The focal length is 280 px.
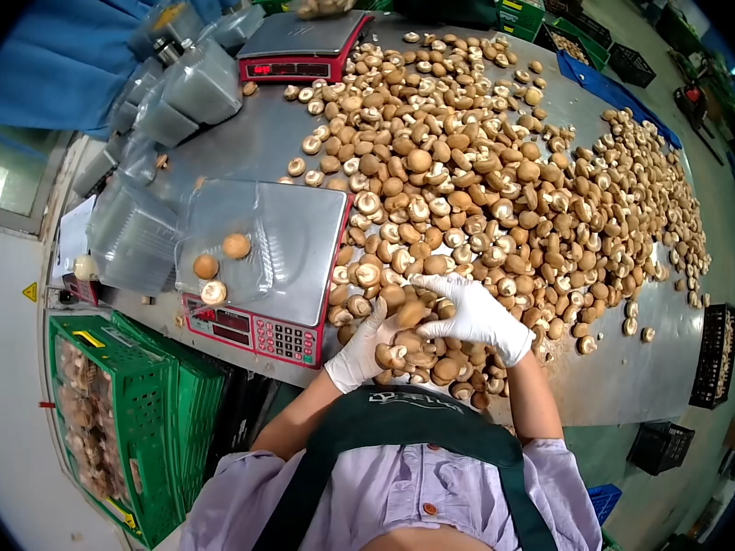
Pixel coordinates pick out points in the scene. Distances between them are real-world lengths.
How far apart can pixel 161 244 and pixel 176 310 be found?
0.18 m

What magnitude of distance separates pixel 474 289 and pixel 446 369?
0.19 meters

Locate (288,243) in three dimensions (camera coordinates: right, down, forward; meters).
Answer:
(-0.125, -0.051, 0.433)

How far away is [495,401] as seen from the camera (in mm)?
469

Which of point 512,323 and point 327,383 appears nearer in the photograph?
point 512,323

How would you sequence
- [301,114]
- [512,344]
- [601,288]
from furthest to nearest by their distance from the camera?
[301,114], [601,288], [512,344]

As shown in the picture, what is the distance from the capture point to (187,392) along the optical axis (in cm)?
53.7

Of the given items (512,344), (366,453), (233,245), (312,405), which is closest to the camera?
(366,453)

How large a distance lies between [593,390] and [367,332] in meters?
0.53

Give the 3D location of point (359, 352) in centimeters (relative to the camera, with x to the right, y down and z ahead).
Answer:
(-1.1, 10.4, 37.6)

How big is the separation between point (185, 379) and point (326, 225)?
1.651 feet

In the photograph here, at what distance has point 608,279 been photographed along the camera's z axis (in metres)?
0.48

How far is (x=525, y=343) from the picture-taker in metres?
0.30

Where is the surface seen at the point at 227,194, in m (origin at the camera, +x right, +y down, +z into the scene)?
(-0.253, -0.148, 0.453)

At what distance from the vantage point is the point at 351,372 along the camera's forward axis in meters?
0.38

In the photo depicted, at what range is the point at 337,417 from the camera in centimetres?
28.8

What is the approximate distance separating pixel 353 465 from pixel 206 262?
0.37m

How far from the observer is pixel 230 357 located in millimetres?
516

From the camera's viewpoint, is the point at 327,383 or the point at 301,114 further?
the point at 301,114

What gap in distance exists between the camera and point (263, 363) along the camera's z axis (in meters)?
0.51

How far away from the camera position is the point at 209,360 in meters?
0.70

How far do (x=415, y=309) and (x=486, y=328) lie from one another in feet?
0.33

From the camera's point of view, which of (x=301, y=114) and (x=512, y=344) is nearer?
(x=512, y=344)
